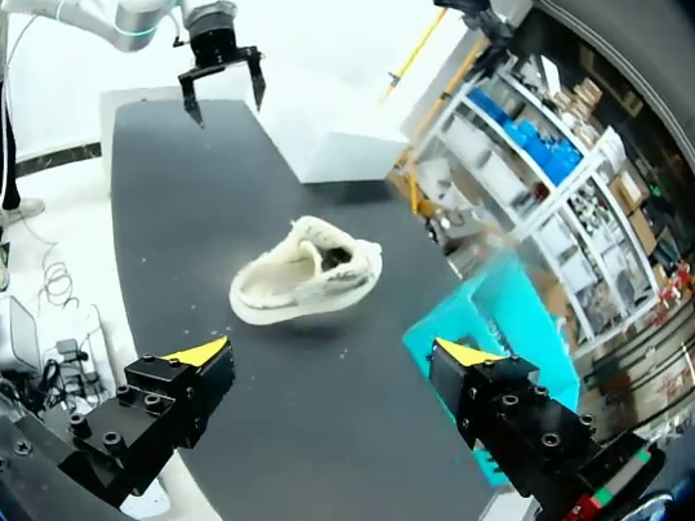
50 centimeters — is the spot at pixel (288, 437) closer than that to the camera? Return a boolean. True
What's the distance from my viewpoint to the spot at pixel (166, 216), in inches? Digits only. 14.2
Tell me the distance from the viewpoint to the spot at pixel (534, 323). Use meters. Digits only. 0.519
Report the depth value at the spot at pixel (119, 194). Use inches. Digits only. 13.0
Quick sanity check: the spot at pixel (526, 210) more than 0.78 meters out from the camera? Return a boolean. True
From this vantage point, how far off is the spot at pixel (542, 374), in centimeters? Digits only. 50.5
